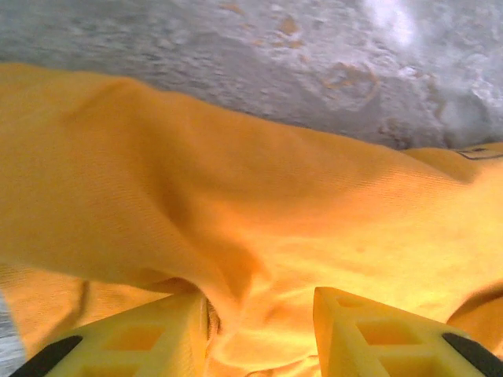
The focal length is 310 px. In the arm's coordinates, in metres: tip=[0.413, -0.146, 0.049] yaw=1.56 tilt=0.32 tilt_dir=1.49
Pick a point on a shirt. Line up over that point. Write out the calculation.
Shirt: pixel (236, 197)
Going straight down, the gripper lands at: (246, 275)
Error right in the picture ~ -0.003 m
Error up in the picture ~ 0.031 m
Picture right, in the arm's axes = (cos(yaw), sin(yaw)) = (cos(1.56), sin(1.56)) = (0.011, 1.000)
Picture up, in the arm's axes = (-sin(yaw), cos(yaw)) = (-1.000, 0.011)
Move = error right * picture right + error up * picture up = -0.003 * (0.011, 1.000) + 0.031 * (-1.000, 0.011) = (-0.031, -0.003) m
Target = tip + move = (0.413, -0.146) + (-0.031, -0.003) = (0.382, -0.149) m
Length of the move = sqrt((-0.031)**2 + (-0.003)**2) = 0.031 m
Lined up before moving (within 0.02 m)? 0.031 >= 0.02, so no
